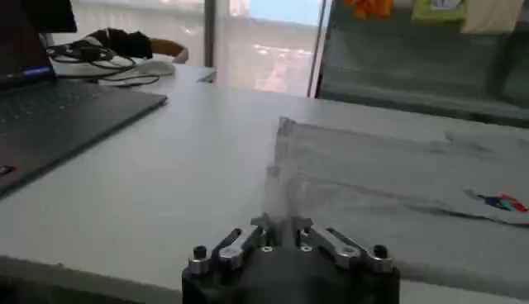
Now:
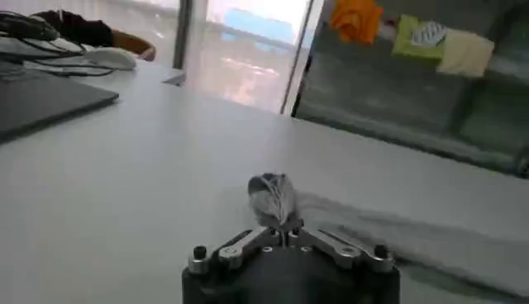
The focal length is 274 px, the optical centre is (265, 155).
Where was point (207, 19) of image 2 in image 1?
[231, 13]
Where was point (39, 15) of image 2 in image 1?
[92, 35]
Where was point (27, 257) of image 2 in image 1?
[139, 196]
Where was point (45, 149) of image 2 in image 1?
[129, 140]
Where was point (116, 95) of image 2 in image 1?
[165, 97]
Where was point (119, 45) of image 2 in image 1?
[157, 51]
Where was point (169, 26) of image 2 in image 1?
[197, 21]
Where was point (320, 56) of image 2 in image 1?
[339, 34]
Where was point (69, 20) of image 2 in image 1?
[114, 36]
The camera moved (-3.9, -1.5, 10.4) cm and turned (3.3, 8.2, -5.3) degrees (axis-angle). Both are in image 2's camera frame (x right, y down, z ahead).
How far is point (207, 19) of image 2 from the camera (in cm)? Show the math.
Same point in image 1: (231, 13)
Lens distortion: small
With the camera's turn undone = (231, 13) rotated by (-3.3, -8.2, 5.3) degrees = (204, 25)
Parallax in y = 25 - 19 = 6 px, too small to triangulate
Depth by eye ≈ 159.4 cm
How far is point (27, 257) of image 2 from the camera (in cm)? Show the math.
Same point in image 1: (139, 196)
Lens distortion: small
With the camera's turn undone = (139, 196) rotated by (-3.3, -8.2, 5.3) degrees = (82, 202)
Parallax in x = 82 - 27 = 55 px
Pixels from centre = 82 - 265 = -183 px
Depth = (focal length · move right - pixels from centre · move ahead) / parallax = (274 · (-3.9) - (-183) · 10.4) / 55 = (-1068.6 - (-1903.2)) / 55 = 834.6 / 55 = 15.2 cm
